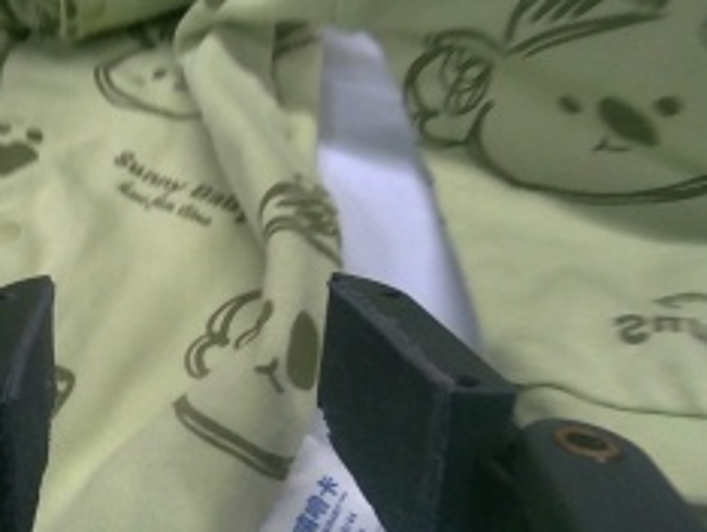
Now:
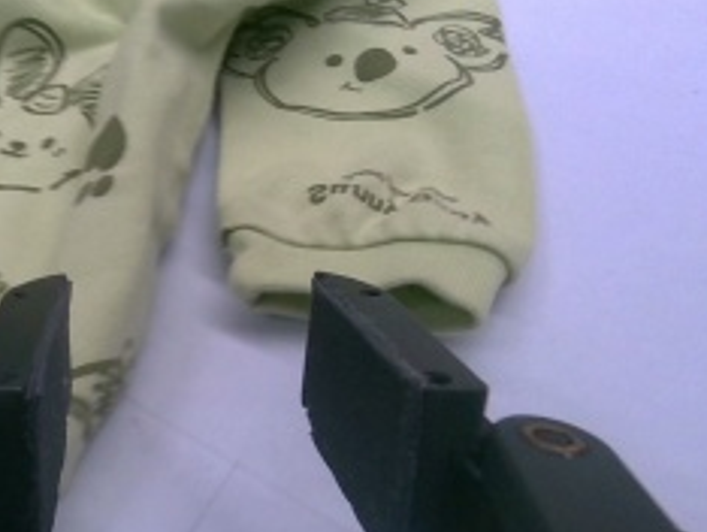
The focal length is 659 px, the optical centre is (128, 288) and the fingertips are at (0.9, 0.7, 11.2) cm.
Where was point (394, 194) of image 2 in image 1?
out of view
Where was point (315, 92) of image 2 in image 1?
[560, 161]
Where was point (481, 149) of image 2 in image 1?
out of view
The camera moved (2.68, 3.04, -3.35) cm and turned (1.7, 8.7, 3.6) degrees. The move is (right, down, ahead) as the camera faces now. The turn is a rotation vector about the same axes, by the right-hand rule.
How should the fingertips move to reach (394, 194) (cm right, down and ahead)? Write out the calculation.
Match in image 1: out of view, so can't triangulate
Depth by eye ≈ 17.8 cm
Right of the camera = (x − centre x) × depth / focal length = (394 − 128) × 17.8 / 659 = 7.2 cm
Down from the camera = (y − centre y) × depth / focal length = (194 − 288) × 17.8 / 659 = -2.5 cm
From the fingertips = (right, down, depth) − fingertips = (7.2, -2.5, 17.8) − (0.9, 0.7, 11.2) = (6.3, -3.2, 6.6) cm
Would the fingertips close on that exact spot? no
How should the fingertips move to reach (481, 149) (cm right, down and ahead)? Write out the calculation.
Match in image 1: out of view, so can't triangulate
Depth by eye ≈ 18.5 cm
Right of the camera = (x − centre x) × depth / focal length = (481 − 128) × 18.5 / 659 = 9.9 cm
Down from the camera = (y − centre y) × depth / focal length = (149 − 288) × 18.5 / 659 = -3.9 cm
From the fingertips = (right, down, depth) − fingertips = (9.9, -3.9, 18.5) − (0.9, 0.7, 11.2) = (9.0, -4.6, 7.3) cm
Would the fingertips close on that exact spot? no
